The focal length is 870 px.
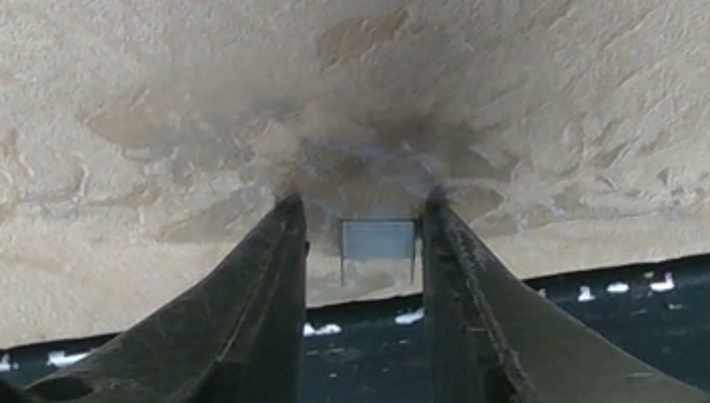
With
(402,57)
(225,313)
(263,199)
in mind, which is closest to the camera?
(225,313)

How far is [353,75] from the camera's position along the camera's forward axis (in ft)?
0.400

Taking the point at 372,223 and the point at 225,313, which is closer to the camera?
the point at 225,313

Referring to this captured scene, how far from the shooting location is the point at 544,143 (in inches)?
5.25

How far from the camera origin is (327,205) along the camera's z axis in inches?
5.80

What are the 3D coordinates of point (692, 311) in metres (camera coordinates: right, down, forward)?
(0.065, 0.021, 0.167)

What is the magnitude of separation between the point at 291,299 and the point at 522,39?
0.047m

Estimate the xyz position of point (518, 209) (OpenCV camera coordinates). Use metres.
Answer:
(0.028, 0.001, 0.147)

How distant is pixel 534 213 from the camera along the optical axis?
0.486ft

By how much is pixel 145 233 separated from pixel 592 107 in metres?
0.079

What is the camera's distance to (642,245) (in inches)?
6.15

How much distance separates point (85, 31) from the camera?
11.6 cm

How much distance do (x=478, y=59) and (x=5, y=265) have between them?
0.098 metres

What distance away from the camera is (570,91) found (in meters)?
0.124

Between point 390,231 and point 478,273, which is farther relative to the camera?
point 390,231

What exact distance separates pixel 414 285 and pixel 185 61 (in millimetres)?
68

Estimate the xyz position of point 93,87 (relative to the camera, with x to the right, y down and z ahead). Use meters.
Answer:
(-0.037, -0.017, 0.125)

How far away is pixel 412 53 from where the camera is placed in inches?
4.66

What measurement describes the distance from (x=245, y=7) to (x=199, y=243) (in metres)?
0.057

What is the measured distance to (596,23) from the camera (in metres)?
0.113

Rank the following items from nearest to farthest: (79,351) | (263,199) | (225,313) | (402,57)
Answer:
1. (225,313)
2. (402,57)
3. (263,199)
4. (79,351)

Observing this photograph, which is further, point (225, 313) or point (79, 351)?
point (79, 351)

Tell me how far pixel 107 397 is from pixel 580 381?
4.0cm
